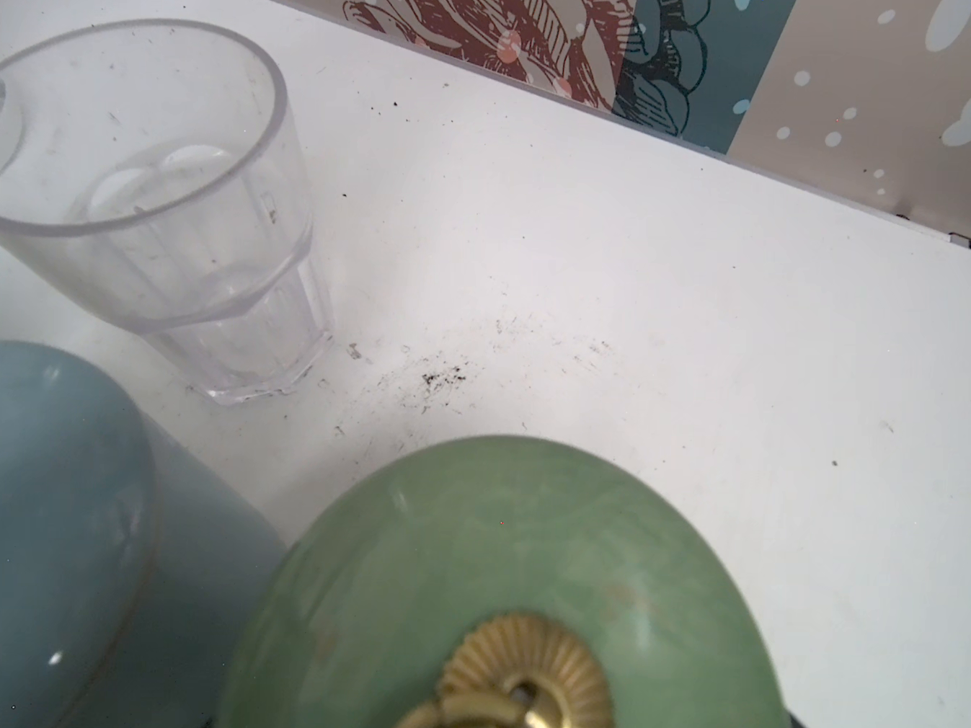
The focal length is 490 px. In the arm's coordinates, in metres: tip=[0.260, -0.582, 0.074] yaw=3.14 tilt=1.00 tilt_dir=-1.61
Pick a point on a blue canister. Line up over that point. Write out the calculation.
Blue canister: pixel (36, 603)
Spot straight below the gripper: (492, 695)
Gap right in the image ≈ -0.071 m
Gap up in the image ≈ 0.009 m
Image right, in the arm's axes = (cos(yaw), sin(yaw)) = (cos(3.14), sin(3.14)) = (-1.000, 0.002)
Image up, in the arm's axes = (-sin(yaw), cos(yaw)) = (-0.002, -1.000)
Move = gap right · image right + gap up · image up = -0.071 · (-1.000, 0.002) + 0.009 · (-0.002, -1.000) = (0.071, -0.009) m
Goal = tip + move = (0.260, -0.582) + (0.071, -0.009) = (0.331, -0.591) m
Distance to move = √(0.071² + (-0.009)²) = 0.072 m
Lined up to begin with (within 0.02 m)? 0.072 ≥ 0.02, so no
